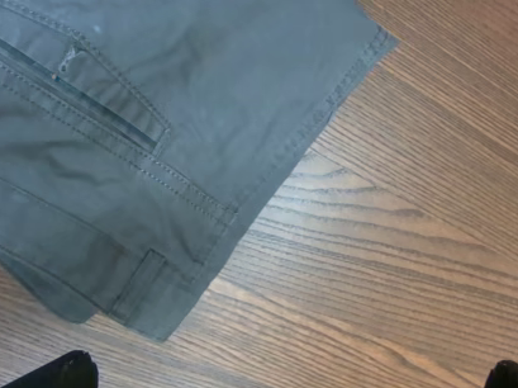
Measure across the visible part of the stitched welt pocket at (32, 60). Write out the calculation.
Actual size ≈ 3.9 cm
Opposite edges: (14, 91), (52, 28)
Size in the image = √((52 − 14)² + (91 − 28)²) = 74 px
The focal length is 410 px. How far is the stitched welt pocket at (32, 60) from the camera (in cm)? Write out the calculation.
Depth = focal length × actual size / size in the image = 410 × 3.9 / 74 = 21.6 cm
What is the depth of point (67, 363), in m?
0.08
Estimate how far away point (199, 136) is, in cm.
23.9
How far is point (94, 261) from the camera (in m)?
0.24
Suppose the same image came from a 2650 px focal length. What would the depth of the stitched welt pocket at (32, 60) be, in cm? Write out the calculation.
Depth = focal length × actual size / size in the image = 2650 × 3.9 / 74 = 139.7 cm
